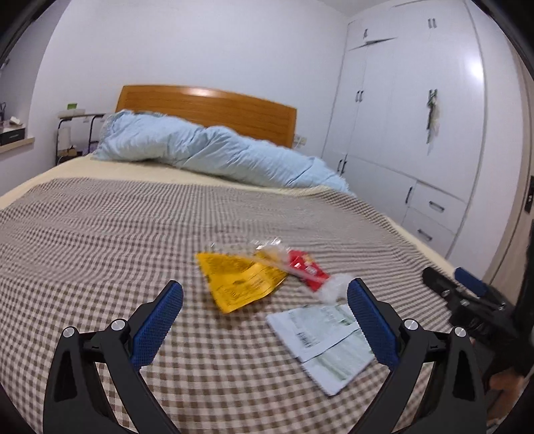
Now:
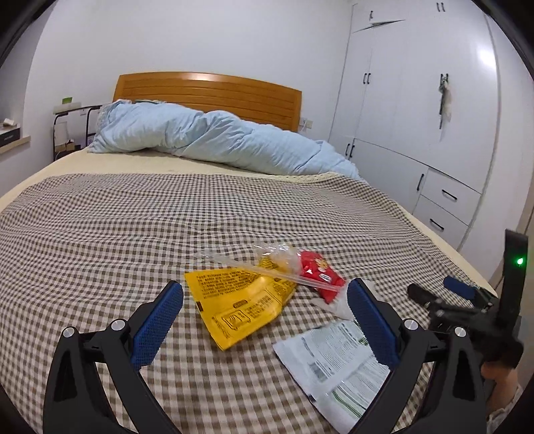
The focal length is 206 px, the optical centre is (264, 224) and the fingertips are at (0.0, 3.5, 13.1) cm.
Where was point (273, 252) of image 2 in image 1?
[266, 246]
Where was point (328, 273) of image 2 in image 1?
[314, 267]
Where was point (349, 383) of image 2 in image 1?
[332, 352]
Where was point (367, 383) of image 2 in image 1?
[348, 353]
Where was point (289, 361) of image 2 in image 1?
[279, 330]
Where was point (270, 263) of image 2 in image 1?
[264, 254]
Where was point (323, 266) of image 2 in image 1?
[309, 261]
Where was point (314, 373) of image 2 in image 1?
[301, 340]
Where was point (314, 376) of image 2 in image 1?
[301, 343]
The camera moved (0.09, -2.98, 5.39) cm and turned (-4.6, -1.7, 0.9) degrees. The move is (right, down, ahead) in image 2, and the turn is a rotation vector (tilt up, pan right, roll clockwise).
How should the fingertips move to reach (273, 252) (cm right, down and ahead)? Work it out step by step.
In image 1: (266, 246)
Lens distortion: small
Corrected for the turn = (266, 246) rotated by (4.6, 1.7, -0.9) degrees = (272, 229)
Parallax in y = 229 − 252 = -23 px
Pixels from centre = 229 − 224 = 5 px
Depth = (focal length × move down − pixels from centre × move ahead) / parallax = (206 × (-2.98) − 5 × 5.39) / (-23) = (-613.88 − 26.95) / (-23) = -640.83 / (-23) = 27.9 cm
Right of the camera = (x − centre x) × depth / focal length = (273 − 264) × 27.9 / 206 = 1.2 cm
Down from the camera = (y − centre y) × depth / focal length = (252 − 224) × 27.9 / 206 = 3.8 cm
From the fingertips = (right, down, depth) − fingertips = (1.2, 3.8, 27.9) − (0.0, 3.5, 13.1) = (1.2, 0.3, 14.8) cm
Between the fingers? no
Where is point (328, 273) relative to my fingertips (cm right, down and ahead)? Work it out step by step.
In image 1: (314, 267)
Lens distortion: small
Corrected for the turn = (314, 267) rotated by (4.6, 1.7, -0.9) degrees = (320, 249)
Parallax in y = 249 − 273 = -24 px
Pixels from centre = 249 − 224 = 25 px
Depth = (focal length × move down − pixels from centre × move ahead) / parallax = (206 × (-2.98) − 25 × 5.39) / (-24) = (-613.88 − 134.75) / (-24) = -748.63 / (-24) = 31.2 cm
Right of the camera ≈ 10.4 cm
Down from the camera ≈ 7.8 cm
From the fingertips = (right, down, depth) − fingertips = (10.4, 7.8, 31.2) − (0.0, 3.5, 13.1) = (10.4, 4.3, 18.1) cm
Between the fingers? no
